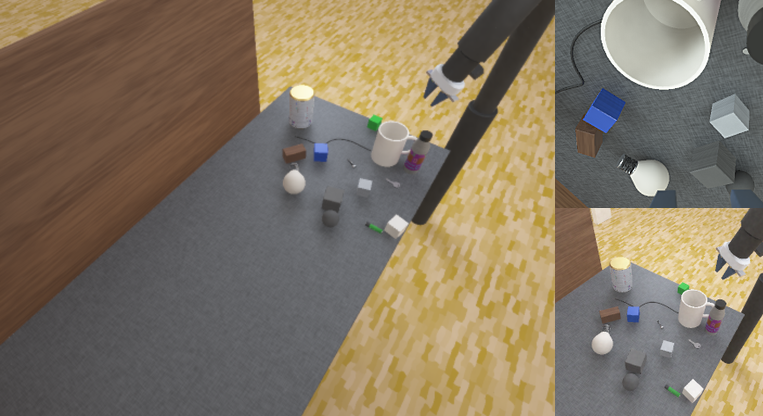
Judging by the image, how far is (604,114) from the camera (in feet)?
1.189

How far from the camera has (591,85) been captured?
15.17 inches

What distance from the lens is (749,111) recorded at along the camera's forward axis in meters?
0.346

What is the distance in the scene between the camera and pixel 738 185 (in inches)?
15.83

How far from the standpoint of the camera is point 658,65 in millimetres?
245

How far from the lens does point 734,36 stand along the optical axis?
0.286 metres
